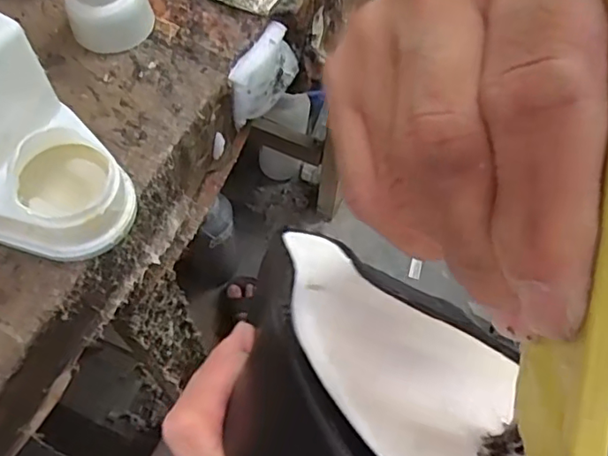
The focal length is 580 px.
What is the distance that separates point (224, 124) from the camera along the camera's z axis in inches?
21.22

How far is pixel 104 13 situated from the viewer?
48.8cm

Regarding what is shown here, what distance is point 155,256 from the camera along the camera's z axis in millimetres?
495

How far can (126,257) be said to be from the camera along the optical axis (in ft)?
1.510

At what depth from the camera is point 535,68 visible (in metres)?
0.092

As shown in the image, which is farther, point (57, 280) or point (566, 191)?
point (57, 280)

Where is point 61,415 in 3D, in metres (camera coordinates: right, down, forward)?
(-0.419, 0.324, 1.005)

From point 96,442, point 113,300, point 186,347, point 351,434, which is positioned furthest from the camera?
point 96,442

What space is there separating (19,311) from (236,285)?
712mm

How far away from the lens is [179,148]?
1.543 ft

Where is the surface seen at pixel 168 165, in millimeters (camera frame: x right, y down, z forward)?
(-108, -50, 464)

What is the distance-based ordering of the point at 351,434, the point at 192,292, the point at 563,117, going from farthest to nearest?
the point at 192,292, the point at 351,434, the point at 563,117

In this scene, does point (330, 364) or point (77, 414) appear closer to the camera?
point (330, 364)

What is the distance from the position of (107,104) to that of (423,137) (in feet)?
1.400

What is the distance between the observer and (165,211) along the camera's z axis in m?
0.493

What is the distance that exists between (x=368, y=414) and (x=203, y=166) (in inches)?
16.84

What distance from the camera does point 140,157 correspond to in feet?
1.491

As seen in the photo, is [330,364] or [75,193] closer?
[330,364]

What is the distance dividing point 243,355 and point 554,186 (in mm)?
142

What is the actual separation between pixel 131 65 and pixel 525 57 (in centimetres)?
46.1

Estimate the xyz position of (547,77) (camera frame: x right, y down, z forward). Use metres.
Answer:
(0.038, -0.024, 0.091)

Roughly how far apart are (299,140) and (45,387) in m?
0.728

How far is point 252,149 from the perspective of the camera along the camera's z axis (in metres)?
1.241
